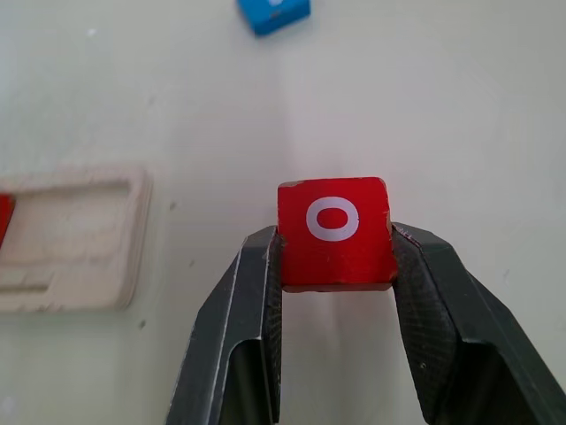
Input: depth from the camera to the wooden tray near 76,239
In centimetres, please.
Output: About 12.8 centimetres.
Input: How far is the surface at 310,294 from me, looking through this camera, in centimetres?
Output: About 10.5 centimetres.
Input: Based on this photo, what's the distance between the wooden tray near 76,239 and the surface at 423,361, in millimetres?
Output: About 121 millimetres.
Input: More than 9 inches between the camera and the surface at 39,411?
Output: No.
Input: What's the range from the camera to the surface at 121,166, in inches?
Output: About 5.5 inches.
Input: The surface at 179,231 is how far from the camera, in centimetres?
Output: About 12.6 centimetres.
